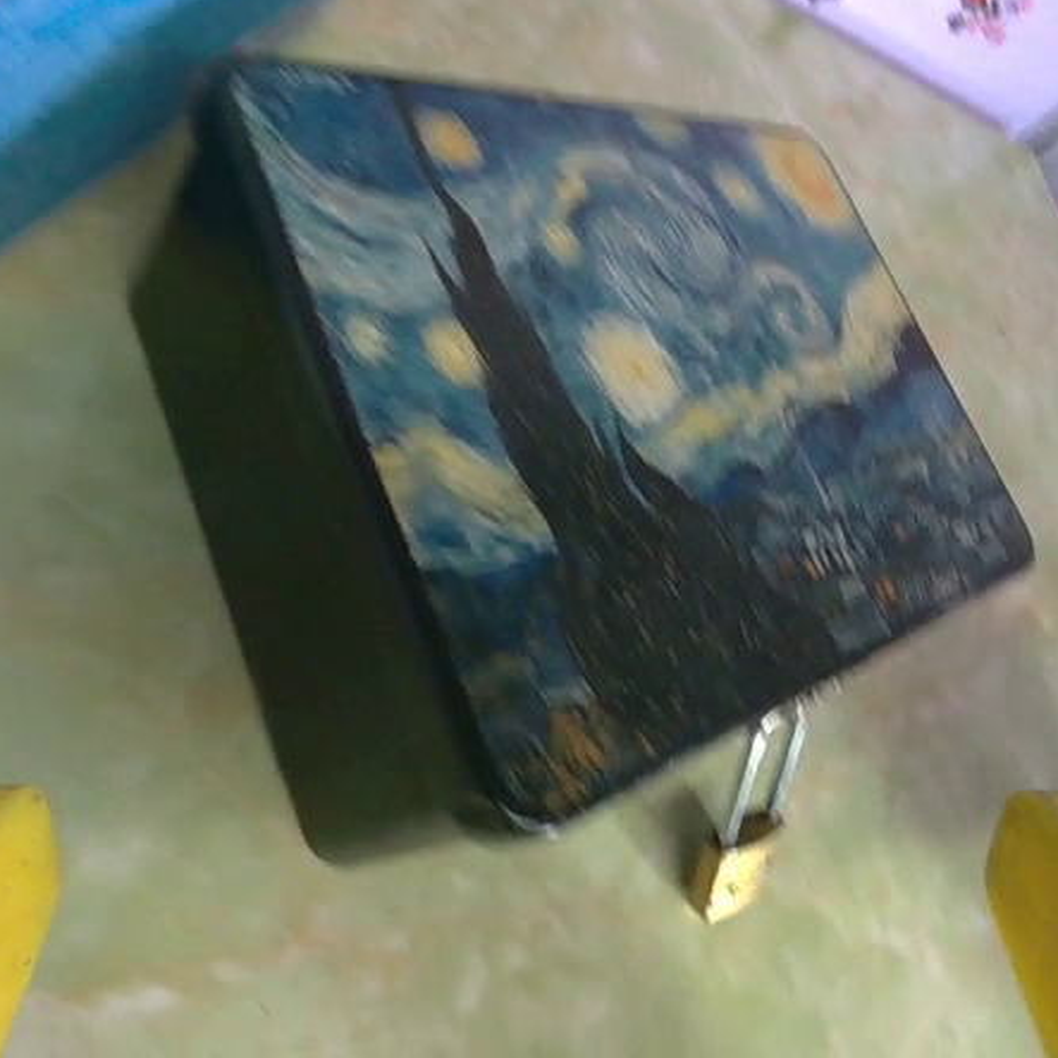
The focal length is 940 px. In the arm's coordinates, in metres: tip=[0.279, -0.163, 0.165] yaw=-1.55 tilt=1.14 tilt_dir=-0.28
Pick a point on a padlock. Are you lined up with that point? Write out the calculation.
Padlock: pixel (732, 860)
Where the gripper would land if it went straight down: (140, 913)
Offset right in the image ≈ 0.158 m
Offset up in the image ≈ 0.025 m
Image right, in the arm's axes = (cos(yaw), sin(yaw)) = (cos(-1.55), sin(-1.55)) = (0.021, -1.000)
Image up, in the arm's axes = (-sin(yaw), cos(yaw)) = (1.000, 0.021)
Move = offset right × image right + offset up × image up = 0.158 × (0.021, -1.000) + 0.025 × (1.000, 0.021) = (0.028, -0.157) m
Goal = tip + move = (0.279, -0.163) + (0.028, -0.157) = (0.307, -0.320) m
Length of the move = √(0.028² + (-0.157)²) = 0.159 m
Lined up (within 0.02 m)? 0.159 ≥ 0.02, so no
